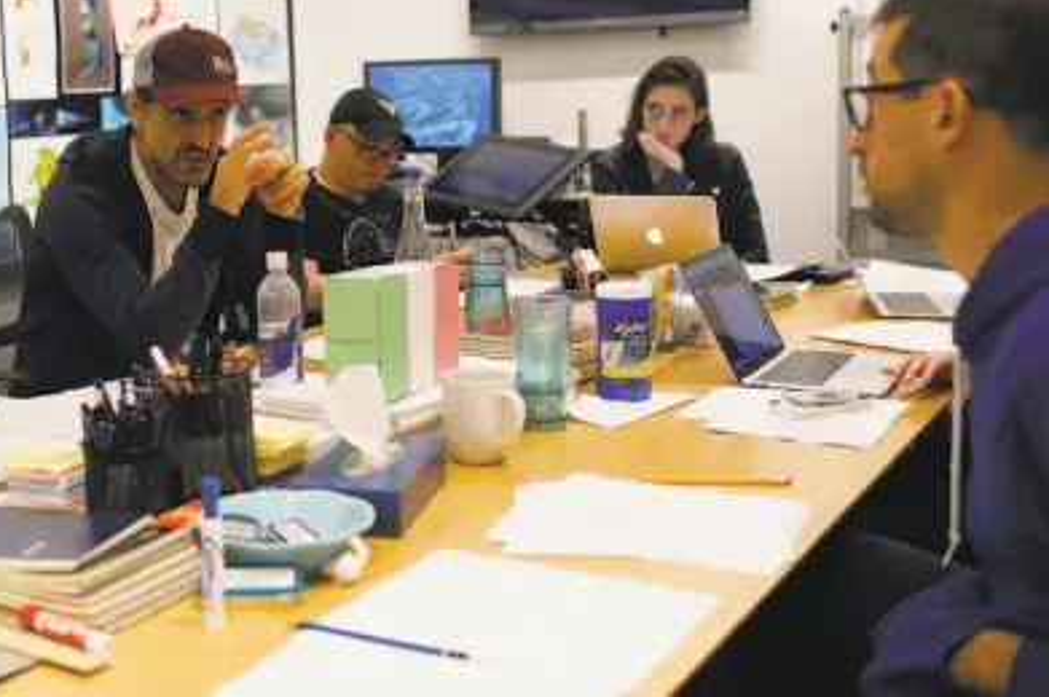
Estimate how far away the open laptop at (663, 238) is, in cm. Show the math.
Opposite edges: (592, 235), (720, 236)
Physical size ~ 30.5 cm
Size in pixels = sqrt((720 - 592)**2 + (236 - 235)**2) = 128 px
Focal length ~ 1270 px
Depth = focal length * physical size / size in pixels = 1270 * 30.5 / 128 = 302.6 cm
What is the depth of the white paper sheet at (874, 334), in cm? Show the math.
Opposite edges: (812, 334), (952, 337)
Physical size ~ 27.3 cm
Size in pixels = sqrt((952 - 812)**2 + (337 - 334)**2) = 140 px
Depth = focal length * physical size / size in pixels = 1270 * 27.3 / 140 = 247.7 cm
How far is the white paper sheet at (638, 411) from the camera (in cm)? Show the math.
Opposite edges: (570, 404), (692, 400)
Physical size ~ 18.8 cm
Size in pixels = sqrt((692 - 570)**2 + (404 - 400)**2) = 122 px
Depth = focal length * physical size / size in pixels = 1270 * 18.8 / 122 = 195.7 cm
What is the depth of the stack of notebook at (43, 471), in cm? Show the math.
Opposite edges: (1, 475), (85, 475)
Physical size ~ 9.4 cm
Size in pixels = 85 - 1 = 84 px
Depth = focal length * physical size / size in pixels = 1270 * 9.4 / 84 = 142.1 cm
